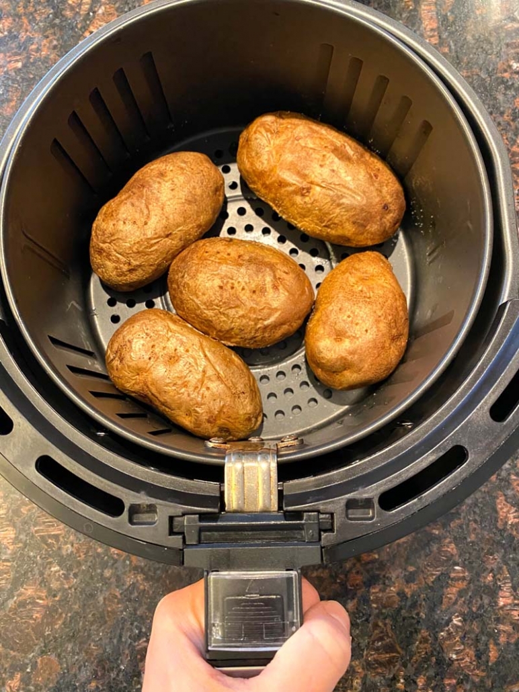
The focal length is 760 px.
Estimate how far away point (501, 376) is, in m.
0.340
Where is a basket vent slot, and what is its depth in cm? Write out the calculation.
Pixel: (423, 479)
Edges: (380, 508), (466, 451)
Span in the image = √((466 - 380)² + (508 - 451)²) = 103 px
Physical span ≈ 4.7 cm
Depth = focal length · physical span / span in the image = 760 · 4.7 / 103 = 34.7 cm
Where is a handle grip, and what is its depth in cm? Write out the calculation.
Pixel: (251, 617)
Edges: (216, 666), (282, 570)
Span in the image = √((282 - 216)² + (666 - 570)²) = 116 px
Physical span ≈ 5.0 cm
Depth = focal length · physical span / span in the image = 760 · 5.0 / 116 = 32.8 cm
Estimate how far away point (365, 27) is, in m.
0.389
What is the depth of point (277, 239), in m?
0.494
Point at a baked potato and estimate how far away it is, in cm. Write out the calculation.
Pixel: (321, 179)
Edges: (243, 132), (398, 226)
Span in the image = √((398 - 243)² + (226 - 132)²) = 181 px
Physical span ≈ 10.7 cm
Depth = focal length · physical span / span in the image = 760 · 10.7 / 181 = 44.9 cm
